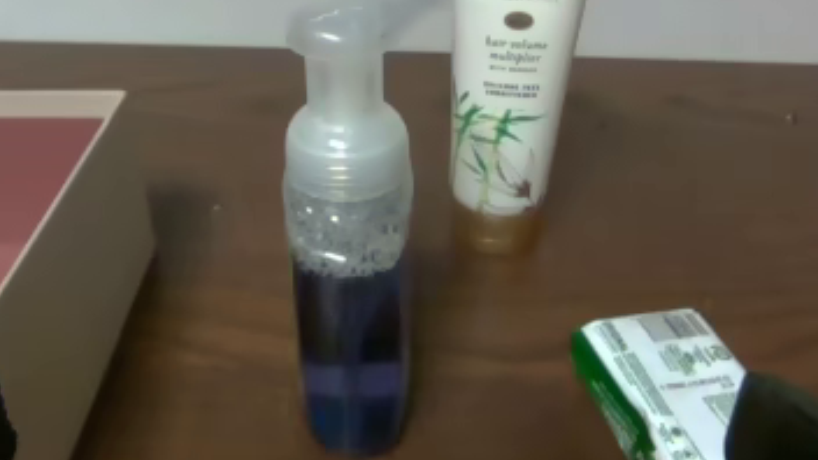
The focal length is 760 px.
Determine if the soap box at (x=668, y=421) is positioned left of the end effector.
No.
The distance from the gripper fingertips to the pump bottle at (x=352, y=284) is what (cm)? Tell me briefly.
Estimated at 15 cm.
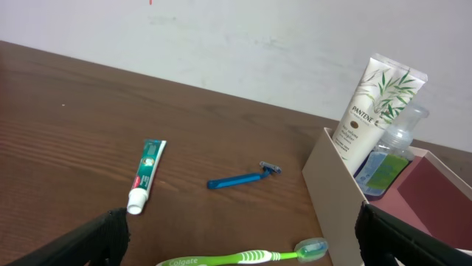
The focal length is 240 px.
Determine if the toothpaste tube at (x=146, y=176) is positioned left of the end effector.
Yes.
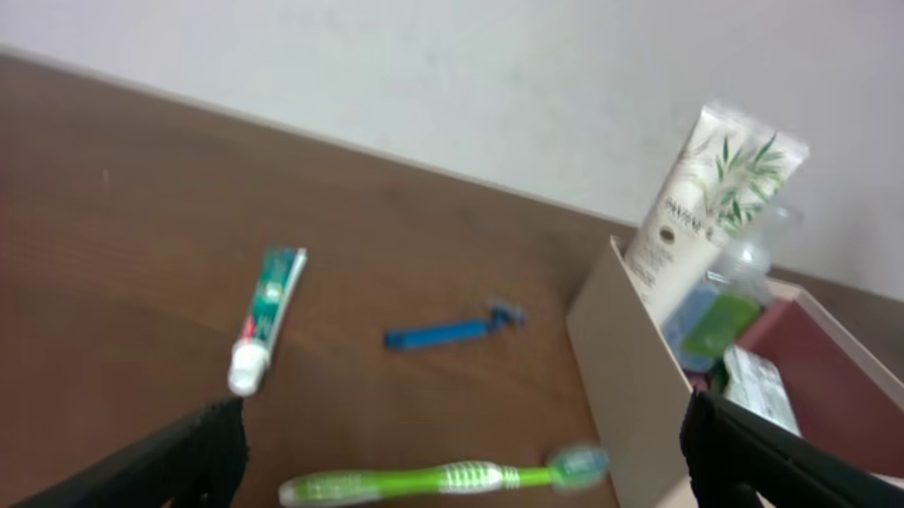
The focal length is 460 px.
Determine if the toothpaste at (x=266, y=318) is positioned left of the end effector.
Yes.
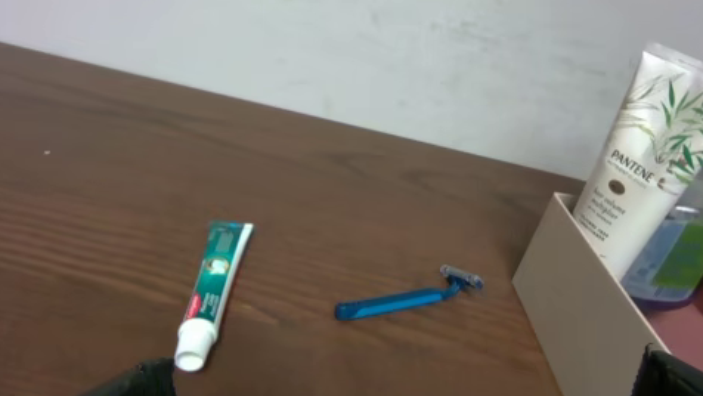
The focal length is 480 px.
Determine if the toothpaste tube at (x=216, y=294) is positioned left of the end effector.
Yes.
